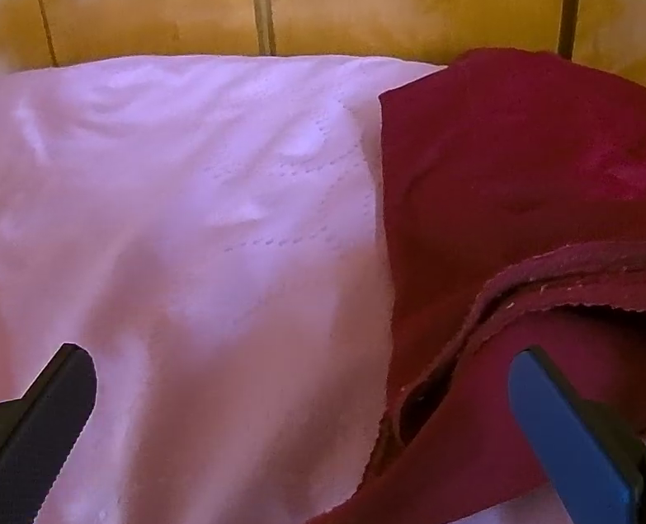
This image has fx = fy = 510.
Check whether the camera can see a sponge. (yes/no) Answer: no
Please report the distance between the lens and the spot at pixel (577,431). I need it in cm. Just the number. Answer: 7.9
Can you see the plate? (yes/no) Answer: no
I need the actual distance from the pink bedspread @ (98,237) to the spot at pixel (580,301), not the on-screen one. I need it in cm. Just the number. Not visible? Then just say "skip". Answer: 29.5
